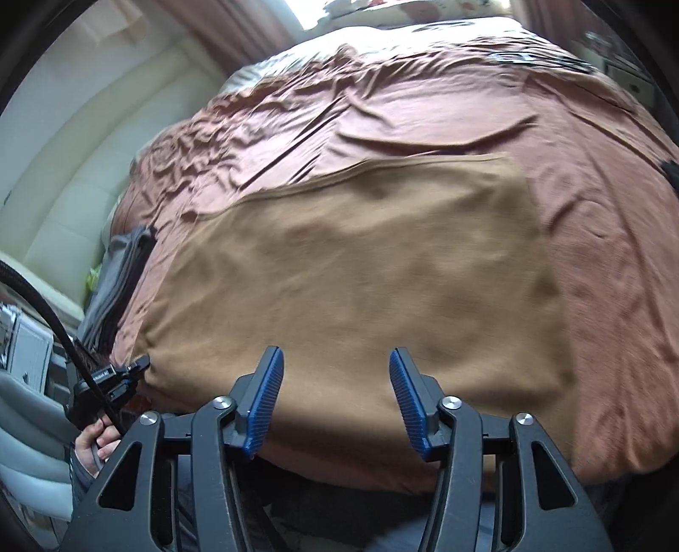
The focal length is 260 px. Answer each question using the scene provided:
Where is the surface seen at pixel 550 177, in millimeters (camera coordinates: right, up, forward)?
(218, 112, 195)

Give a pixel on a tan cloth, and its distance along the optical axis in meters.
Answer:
(361, 271), 0.229 meters

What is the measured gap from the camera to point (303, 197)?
0.314 meters

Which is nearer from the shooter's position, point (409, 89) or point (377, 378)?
point (377, 378)

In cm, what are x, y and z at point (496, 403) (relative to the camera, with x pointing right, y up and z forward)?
(10.0, -7.5, 13.7)

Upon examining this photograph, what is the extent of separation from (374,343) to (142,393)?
0.356 m

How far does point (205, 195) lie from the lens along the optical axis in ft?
1.614

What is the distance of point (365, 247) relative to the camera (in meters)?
0.238

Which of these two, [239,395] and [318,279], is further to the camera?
[318,279]

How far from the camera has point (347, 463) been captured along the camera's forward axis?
176 millimetres

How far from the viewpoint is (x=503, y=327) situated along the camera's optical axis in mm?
151

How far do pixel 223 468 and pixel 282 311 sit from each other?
201 mm

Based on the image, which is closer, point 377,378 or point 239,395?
point 239,395

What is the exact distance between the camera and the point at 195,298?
32.0cm

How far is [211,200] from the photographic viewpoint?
18.14 inches

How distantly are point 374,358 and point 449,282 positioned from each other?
0.078m

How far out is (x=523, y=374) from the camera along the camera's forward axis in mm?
135

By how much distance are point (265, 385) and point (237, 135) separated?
682 mm
